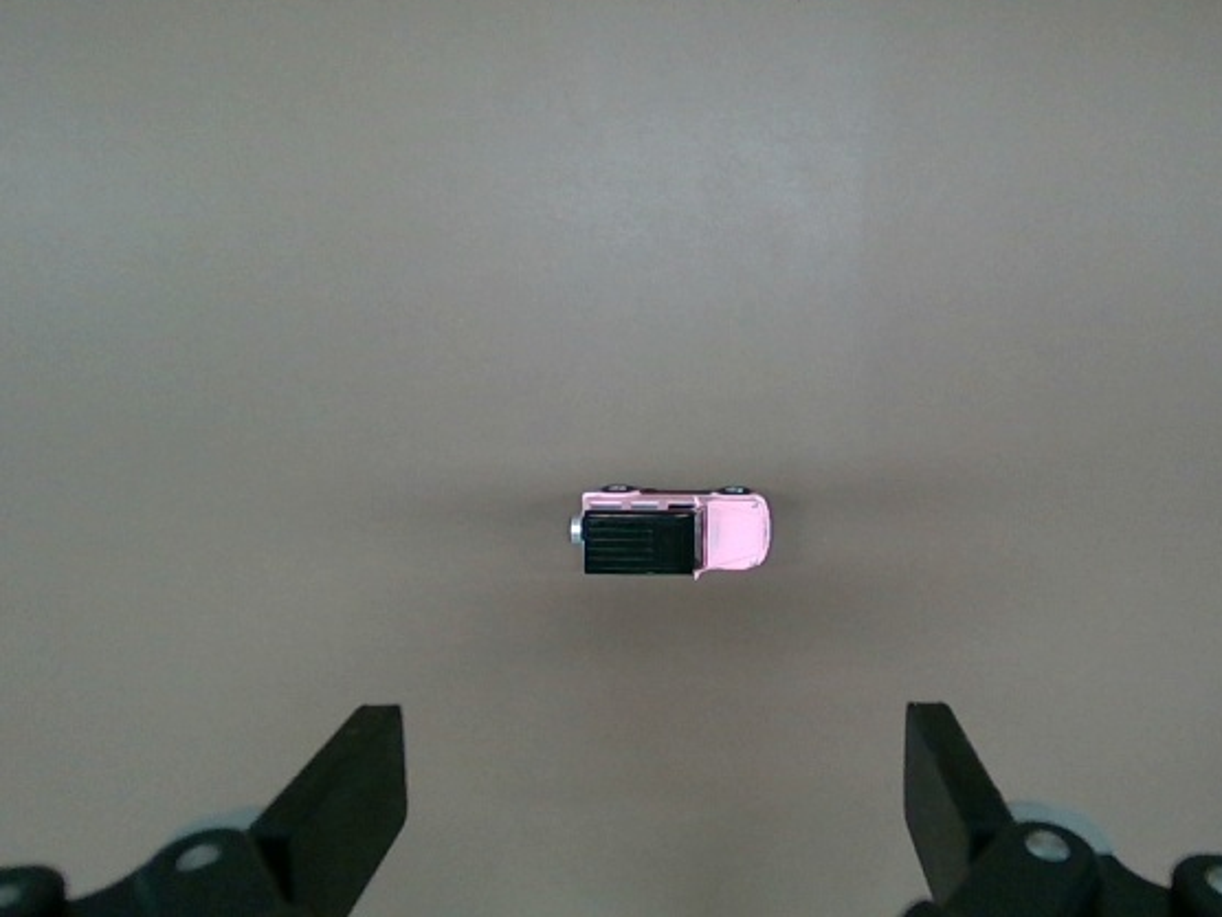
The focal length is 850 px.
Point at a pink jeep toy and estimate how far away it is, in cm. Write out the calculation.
Location: (631, 531)
Opposite edges: (572, 529), (767, 533)
Size in pixels = √((767 - 572)² + (533 - 529)²) = 195 px
Real size ≈ 12.8 cm
Distance from the camera = focal length × real size / size in pixels = 850 × 12.8 / 195 = 55.8 cm
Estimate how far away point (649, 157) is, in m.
0.574
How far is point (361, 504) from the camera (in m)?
0.595
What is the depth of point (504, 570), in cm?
59.9
